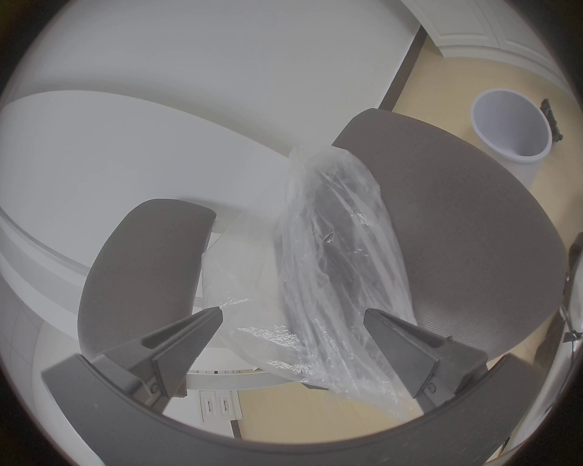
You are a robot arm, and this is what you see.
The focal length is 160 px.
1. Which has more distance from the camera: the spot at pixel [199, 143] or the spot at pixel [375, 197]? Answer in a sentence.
Of the spot at pixel [375, 197] and the spot at pixel [199, 143], the camera is farther from the spot at pixel [199, 143].
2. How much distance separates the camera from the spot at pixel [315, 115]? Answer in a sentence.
From the viewpoint of this photo, the spot at pixel [315, 115] is 22.9 inches away.
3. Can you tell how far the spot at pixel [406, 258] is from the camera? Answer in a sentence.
The estimated depth of the spot at pixel [406, 258] from the camera is 4.8 inches.
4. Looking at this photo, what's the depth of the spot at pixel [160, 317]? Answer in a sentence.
In this image, the depth of the spot at pixel [160, 317] is roughly 7.0 inches.
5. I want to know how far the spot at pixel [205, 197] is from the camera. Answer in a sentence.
The spot at pixel [205, 197] is at a depth of 14.9 inches.
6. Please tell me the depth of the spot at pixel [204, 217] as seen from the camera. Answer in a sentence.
The z-distance from the camera to the spot at pixel [204, 217] is 13.6 inches.
